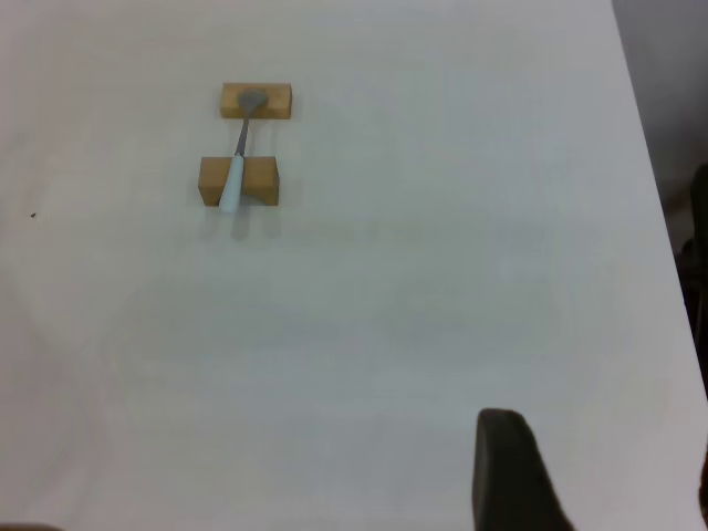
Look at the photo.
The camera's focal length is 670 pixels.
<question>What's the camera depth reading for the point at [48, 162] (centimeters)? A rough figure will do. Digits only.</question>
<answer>58</answer>
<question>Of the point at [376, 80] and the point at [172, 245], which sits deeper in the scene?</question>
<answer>point at [376, 80]</answer>
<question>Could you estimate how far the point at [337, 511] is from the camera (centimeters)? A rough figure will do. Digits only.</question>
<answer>44</answer>
